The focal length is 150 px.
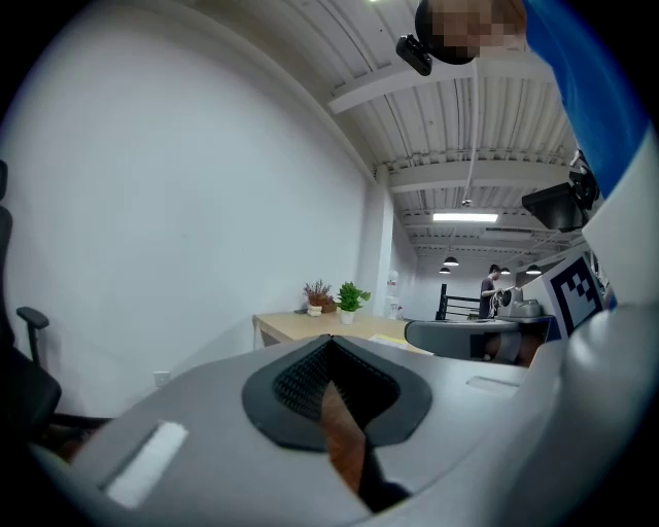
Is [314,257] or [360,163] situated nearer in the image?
[314,257]

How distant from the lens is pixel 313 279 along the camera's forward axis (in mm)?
1361

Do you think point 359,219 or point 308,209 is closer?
point 308,209

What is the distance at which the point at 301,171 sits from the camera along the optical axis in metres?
1.172

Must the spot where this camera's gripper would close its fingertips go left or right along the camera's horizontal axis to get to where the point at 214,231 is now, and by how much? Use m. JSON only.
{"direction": "left", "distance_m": 0.613}

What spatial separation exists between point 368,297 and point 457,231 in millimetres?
4466

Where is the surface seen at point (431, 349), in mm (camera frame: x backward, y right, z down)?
(-109, 91, 80)

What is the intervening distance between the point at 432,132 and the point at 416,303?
514.4 centimetres

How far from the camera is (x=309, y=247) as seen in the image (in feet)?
4.259

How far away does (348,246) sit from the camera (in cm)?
181.7

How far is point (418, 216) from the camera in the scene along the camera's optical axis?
3.560 metres

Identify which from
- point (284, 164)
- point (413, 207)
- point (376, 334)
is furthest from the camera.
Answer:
point (413, 207)

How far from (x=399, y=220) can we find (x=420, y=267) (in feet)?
8.527

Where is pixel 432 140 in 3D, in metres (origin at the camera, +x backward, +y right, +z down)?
(-1.515, 1.389, -1.554)

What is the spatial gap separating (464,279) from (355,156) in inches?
203.91

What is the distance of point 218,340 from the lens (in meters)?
0.727

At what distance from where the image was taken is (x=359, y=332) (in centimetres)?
87.1

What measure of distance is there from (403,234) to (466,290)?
298.8 cm

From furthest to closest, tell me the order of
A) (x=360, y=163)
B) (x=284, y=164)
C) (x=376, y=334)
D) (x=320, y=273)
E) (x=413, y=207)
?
(x=413, y=207), (x=360, y=163), (x=320, y=273), (x=284, y=164), (x=376, y=334)

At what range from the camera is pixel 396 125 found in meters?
1.471

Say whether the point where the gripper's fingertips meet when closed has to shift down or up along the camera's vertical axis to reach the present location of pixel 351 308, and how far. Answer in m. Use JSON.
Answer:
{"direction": "down", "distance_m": 0.293}

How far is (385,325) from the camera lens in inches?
42.03

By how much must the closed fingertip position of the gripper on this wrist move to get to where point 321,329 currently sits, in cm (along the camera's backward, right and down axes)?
(-74.4, -4.3, 36.7)

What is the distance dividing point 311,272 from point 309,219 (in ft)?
1.483

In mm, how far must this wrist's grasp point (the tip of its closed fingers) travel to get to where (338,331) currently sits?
833

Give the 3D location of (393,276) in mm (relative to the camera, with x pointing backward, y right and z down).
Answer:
(-2587, 1160, 325)

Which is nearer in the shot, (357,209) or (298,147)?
(298,147)
